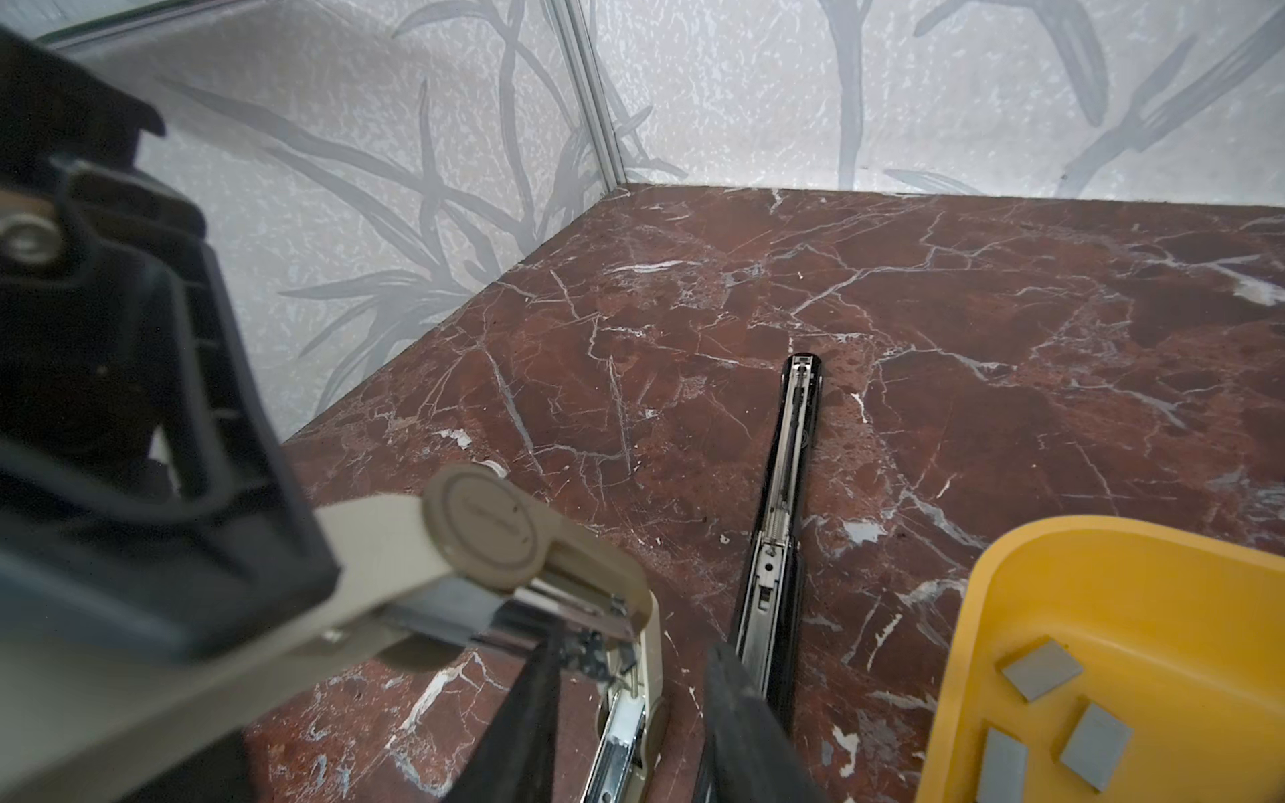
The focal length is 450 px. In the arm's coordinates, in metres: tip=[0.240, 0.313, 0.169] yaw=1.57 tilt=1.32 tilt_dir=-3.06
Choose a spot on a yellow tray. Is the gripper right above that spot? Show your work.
Yellow tray: at (1162, 603)
Where the gripper would land: below the picture
Offset right in the picture ≈ 0.177 m
Offset up in the picture ≈ 0.043 m
Picture right, in the arm's axes = (cos(yaw), sin(yaw)) = (cos(1.57), sin(1.57)) = (0.001, 1.000)
Picture up, in the arm's axes = (-sin(yaw), cos(yaw)) = (-1.000, 0.001)
Move = offset right · picture right + offset up · picture up = 0.177 · (0.001, 1.000) + 0.043 · (-1.000, 0.001) = (-0.043, 0.177) m
Goal = tip + move = (0.240, 0.313) + (-0.043, 0.177) = (0.197, 0.490) m
Length of the move = √((-0.043)² + 0.177²) = 0.182 m
Lined up (within 0.02 m)? 0.182 ≥ 0.02, so no
